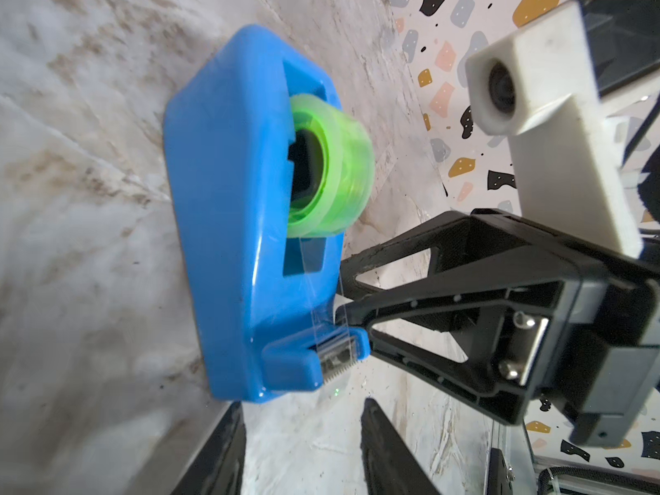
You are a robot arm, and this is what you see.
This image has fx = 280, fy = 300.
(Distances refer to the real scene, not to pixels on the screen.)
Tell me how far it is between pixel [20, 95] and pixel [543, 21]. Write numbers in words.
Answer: sixteen centimetres
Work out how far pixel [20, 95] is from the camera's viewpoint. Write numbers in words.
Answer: seven centimetres
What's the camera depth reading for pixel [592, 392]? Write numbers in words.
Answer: ten centimetres
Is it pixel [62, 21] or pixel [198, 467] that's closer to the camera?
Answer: pixel [198, 467]
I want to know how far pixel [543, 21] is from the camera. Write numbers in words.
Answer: ten centimetres
